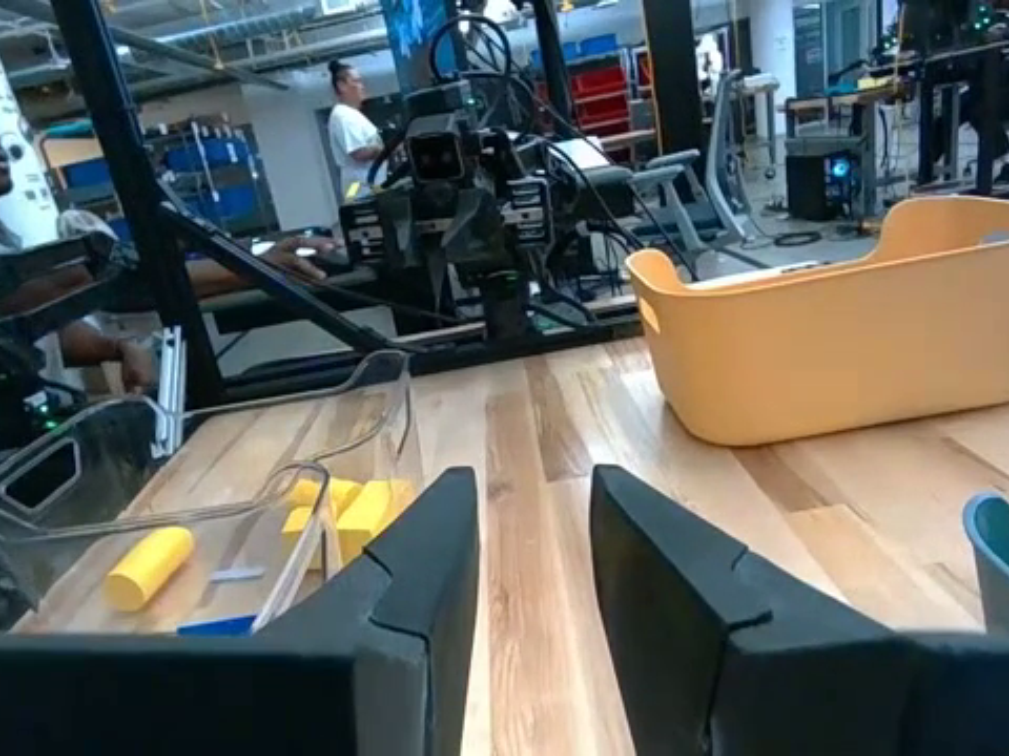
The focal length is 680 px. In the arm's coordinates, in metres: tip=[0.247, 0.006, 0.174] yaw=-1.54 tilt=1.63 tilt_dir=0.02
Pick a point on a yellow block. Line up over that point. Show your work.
Yellow block: pixel (162, 553)
Where the gripper would land: below the image
Gap right in the image ≈ -0.245 m
Gap up in the image ≈ 0.295 m
Image right, in the arm's axes = (cos(yaw), sin(yaw)) = (cos(-1.54), sin(-1.54)) = (0.031, -1.000)
Image up, in the arm's axes = (-sin(yaw), cos(yaw)) = (1.000, 0.031)
Move = gap right × image right + gap up × image up = -0.245 × (0.031, -1.000) + 0.295 × (1.000, 0.031) = (0.287, 0.254) m
Target = tip + move = (0.247, 0.006) + (0.287, 0.254) = (0.534, 0.260) m
Length of the move = √(0.287² + 0.254²) = 0.383 m
Already lined up (within 0.02 m)? 0.383 ≥ 0.02, so no
